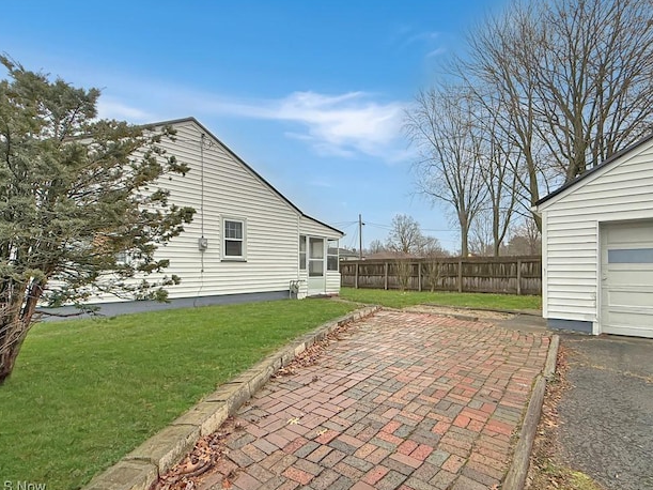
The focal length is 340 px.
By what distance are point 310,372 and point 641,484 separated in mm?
2951

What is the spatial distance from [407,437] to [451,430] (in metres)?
0.39

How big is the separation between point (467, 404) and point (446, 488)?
4.42ft

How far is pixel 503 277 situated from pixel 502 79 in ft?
25.5

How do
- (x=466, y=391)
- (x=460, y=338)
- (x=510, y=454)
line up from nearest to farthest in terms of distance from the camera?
(x=510, y=454) → (x=466, y=391) → (x=460, y=338)

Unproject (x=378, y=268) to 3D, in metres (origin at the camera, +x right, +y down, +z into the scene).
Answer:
(2.72, 1.20, 17.90)

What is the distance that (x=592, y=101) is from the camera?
11.6 metres

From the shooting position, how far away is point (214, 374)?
3.71m

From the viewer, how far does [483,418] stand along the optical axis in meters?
3.00

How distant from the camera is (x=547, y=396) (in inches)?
146

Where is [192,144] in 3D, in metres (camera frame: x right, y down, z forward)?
(-3.84, -2.87, 9.76)

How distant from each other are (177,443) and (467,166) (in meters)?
20.3

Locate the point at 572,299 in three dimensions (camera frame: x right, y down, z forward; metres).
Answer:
(4.84, 1.06, 6.81)

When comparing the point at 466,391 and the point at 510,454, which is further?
the point at 466,391

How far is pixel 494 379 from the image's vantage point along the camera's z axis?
13.1 feet

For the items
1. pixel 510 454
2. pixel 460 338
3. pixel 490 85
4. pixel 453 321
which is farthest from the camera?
pixel 490 85

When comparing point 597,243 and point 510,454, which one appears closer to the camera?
point 510,454

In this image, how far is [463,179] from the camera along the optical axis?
1996cm

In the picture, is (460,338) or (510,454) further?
(460,338)

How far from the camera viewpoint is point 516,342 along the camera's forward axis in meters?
5.83

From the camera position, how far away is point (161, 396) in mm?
3156

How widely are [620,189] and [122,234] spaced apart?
799cm

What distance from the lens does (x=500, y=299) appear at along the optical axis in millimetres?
12296
